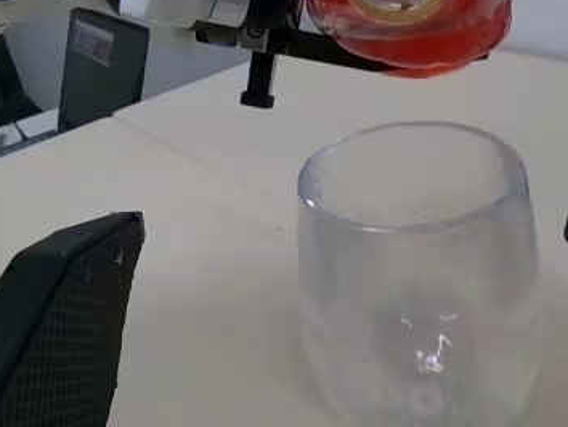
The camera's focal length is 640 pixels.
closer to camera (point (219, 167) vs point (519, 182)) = point (519, 182)
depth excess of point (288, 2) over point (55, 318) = 13.3 cm
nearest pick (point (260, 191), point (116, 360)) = point (116, 360)
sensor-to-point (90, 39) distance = 96.6 cm
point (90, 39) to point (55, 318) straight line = 98.0 cm
